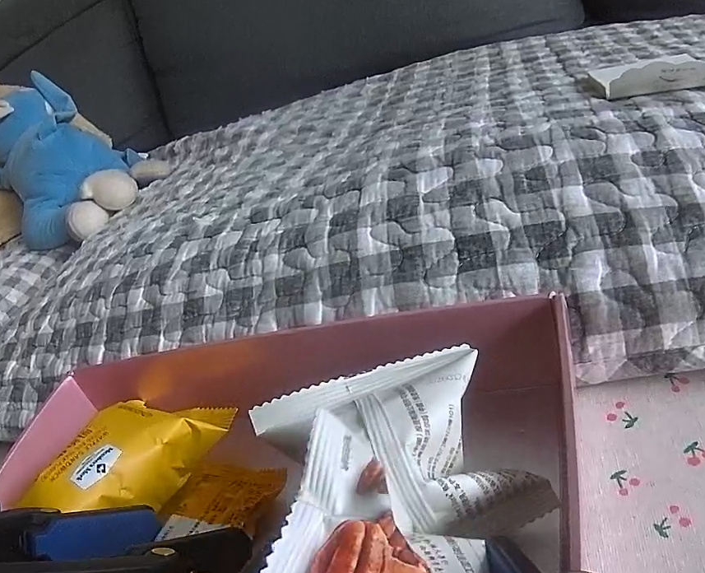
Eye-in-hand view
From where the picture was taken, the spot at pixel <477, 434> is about 8.9 inches away.
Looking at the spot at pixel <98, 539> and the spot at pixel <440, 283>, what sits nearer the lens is the spot at pixel <98, 539>.
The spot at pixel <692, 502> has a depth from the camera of 6.8 inches.
